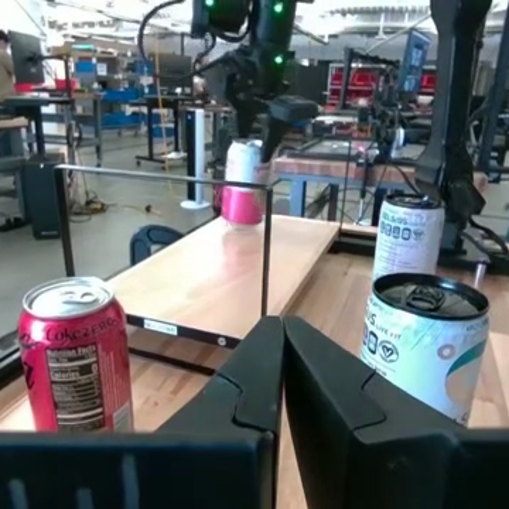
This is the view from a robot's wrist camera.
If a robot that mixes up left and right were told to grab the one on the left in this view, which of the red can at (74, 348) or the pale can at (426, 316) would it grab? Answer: the pale can
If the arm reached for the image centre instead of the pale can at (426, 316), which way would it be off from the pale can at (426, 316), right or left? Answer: left
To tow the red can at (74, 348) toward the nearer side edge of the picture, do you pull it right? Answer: no
